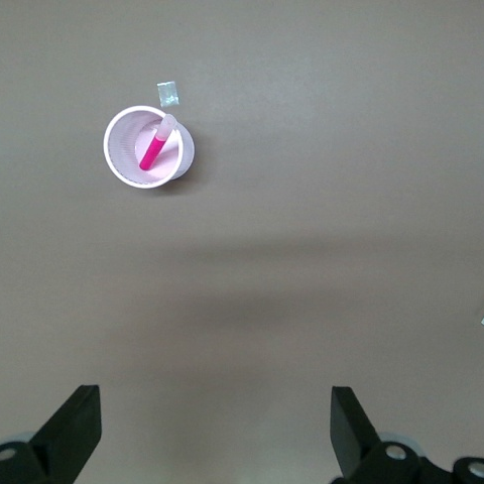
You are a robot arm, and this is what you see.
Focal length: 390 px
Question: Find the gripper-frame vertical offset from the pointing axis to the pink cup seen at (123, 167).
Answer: It's 12.9 cm up in the gripper's frame.

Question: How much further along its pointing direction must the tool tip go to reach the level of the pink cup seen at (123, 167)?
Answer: Approximately 31.6 cm.

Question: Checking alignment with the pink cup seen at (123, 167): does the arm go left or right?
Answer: That's left.

